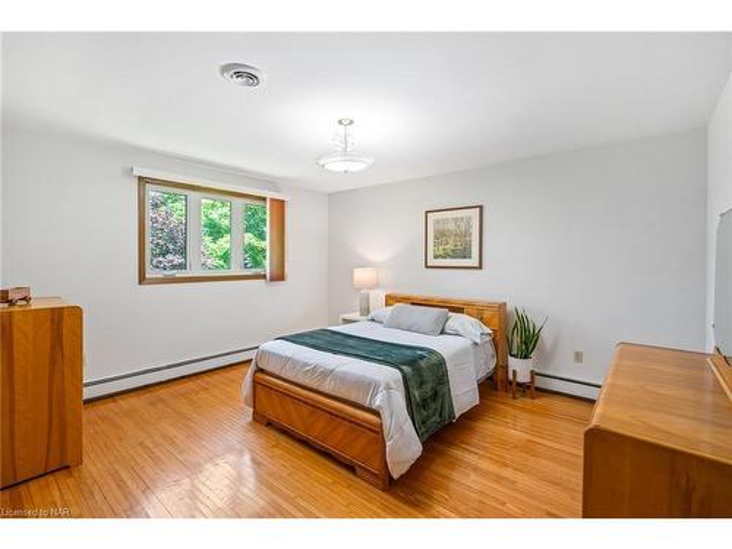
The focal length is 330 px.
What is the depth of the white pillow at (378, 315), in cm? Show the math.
Opposite edges: (367, 319), (393, 307)
Actual size ≈ 32.6 cm
Size in pixels = sqrt((393 - 367)^2 + (319 - 307)^2) = 29 px
Depth = focal length * actual size / size in pixels = 330 * 32.6 / 29 = 371.0 cm
